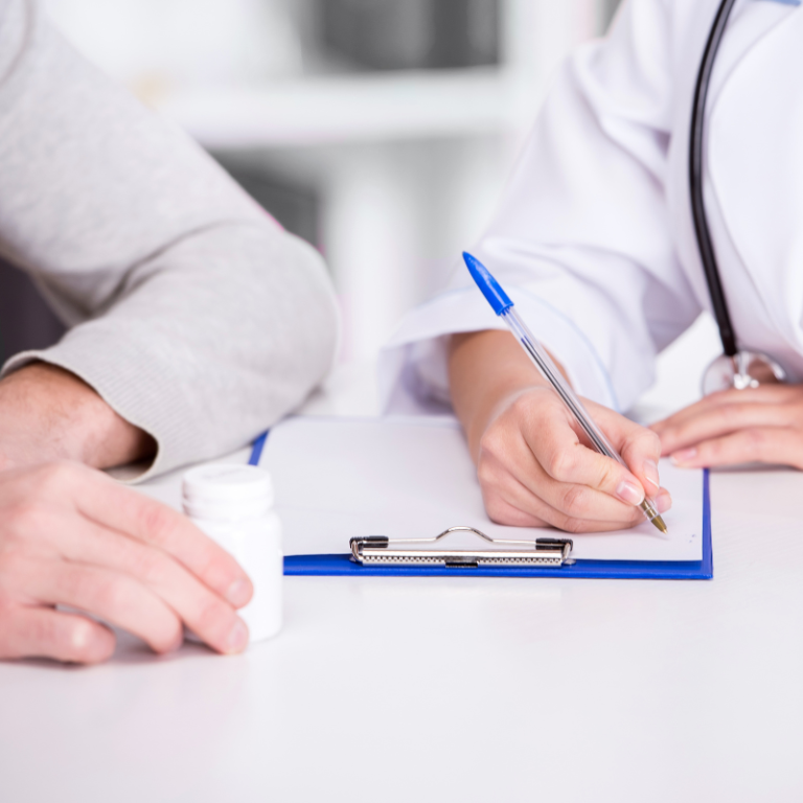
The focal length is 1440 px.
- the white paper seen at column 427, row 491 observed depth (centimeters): 72.6
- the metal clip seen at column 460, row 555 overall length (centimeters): 9.5
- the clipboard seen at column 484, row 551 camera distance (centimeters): 62.3
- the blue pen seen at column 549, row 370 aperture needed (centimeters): 0.7
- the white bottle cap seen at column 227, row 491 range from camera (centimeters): 53.3
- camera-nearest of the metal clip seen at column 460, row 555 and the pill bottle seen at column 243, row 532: pill bottle
